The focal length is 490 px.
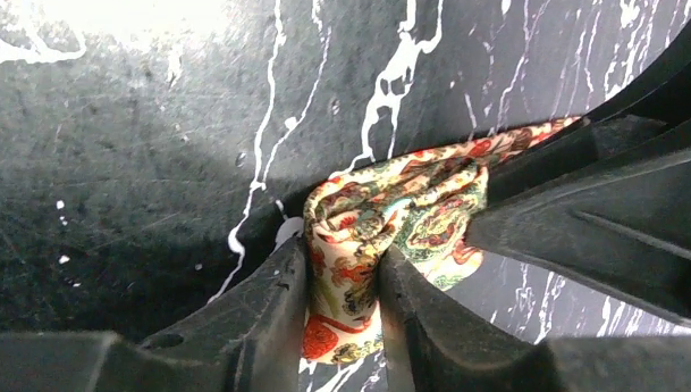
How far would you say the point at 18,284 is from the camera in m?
0.10

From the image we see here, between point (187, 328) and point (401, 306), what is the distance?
40mm

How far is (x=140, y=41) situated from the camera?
104 mm

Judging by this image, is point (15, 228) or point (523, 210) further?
point (523, 210)

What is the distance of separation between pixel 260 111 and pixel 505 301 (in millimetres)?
195

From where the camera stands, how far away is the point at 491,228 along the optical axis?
0.17 meters

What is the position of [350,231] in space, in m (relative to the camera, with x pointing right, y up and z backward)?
(0.001, -0.009, -0.130)

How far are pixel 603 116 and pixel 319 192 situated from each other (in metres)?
0.12

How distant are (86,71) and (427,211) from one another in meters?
0.10

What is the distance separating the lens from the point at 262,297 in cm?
9.6

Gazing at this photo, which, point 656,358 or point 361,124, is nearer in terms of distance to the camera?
point 656,358

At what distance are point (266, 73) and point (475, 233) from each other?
0.09 meters

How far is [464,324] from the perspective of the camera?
0.273 ft

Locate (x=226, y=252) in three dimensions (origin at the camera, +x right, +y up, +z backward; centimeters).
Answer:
(-3.3, -1.5, -13.5)

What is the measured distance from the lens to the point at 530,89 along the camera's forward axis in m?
0.23

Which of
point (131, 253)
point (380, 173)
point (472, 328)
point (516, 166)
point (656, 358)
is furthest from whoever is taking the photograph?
point (516, 166)

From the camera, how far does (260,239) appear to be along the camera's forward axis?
0.464 ft

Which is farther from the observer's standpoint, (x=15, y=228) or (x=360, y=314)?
(x=360, y=314)

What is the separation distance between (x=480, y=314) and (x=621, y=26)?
0.18 meters

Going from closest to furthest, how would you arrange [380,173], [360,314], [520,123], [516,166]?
[360,314] < [380,173] < [516,166] < [520,123]

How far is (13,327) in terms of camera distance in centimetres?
10.3

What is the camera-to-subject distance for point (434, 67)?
6.83 inches

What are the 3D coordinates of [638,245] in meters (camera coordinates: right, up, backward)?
(0.099, -0.017, -0.163)
